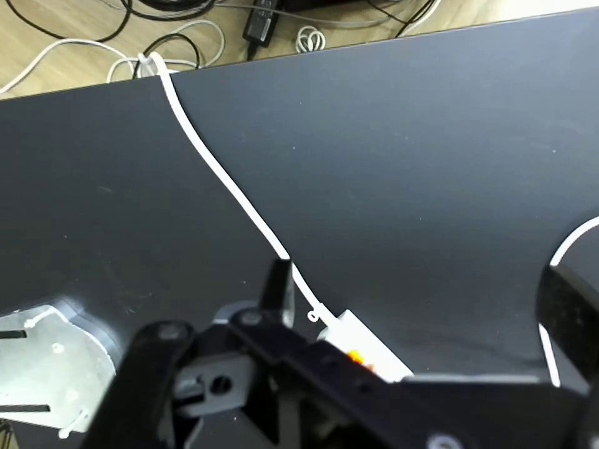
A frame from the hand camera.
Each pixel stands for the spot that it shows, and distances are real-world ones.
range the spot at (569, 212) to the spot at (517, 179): 0.064 m
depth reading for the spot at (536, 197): 0.454 m
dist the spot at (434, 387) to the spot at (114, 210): 0.538 m
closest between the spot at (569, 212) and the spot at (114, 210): the spot at (569, 212)
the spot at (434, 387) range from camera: 0.094 m
